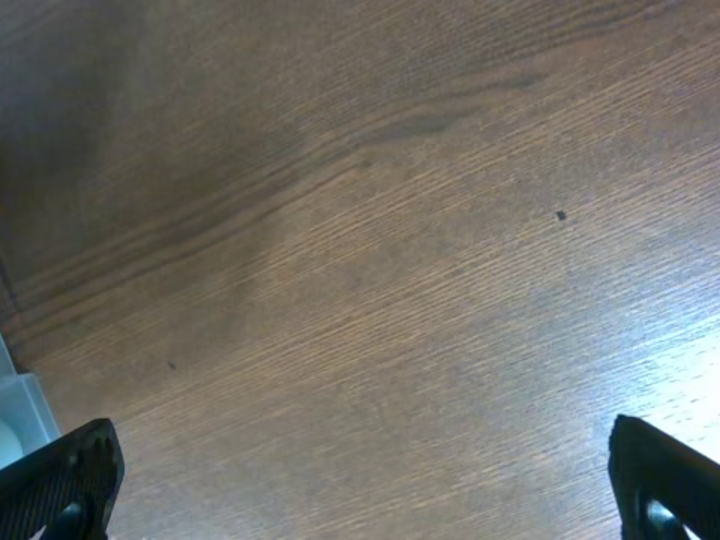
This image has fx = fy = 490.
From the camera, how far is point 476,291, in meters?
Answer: The camera is 0.259 meters from point 476,291.
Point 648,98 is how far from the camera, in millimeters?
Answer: 246 millimeters, roughly.
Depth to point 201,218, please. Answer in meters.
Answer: Somewhere near 0.281 meters.
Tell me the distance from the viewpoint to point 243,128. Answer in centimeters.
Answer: 27.6 centimeters.
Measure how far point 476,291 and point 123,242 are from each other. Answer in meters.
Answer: Approximately 0.207 meters.
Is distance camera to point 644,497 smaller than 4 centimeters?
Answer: no
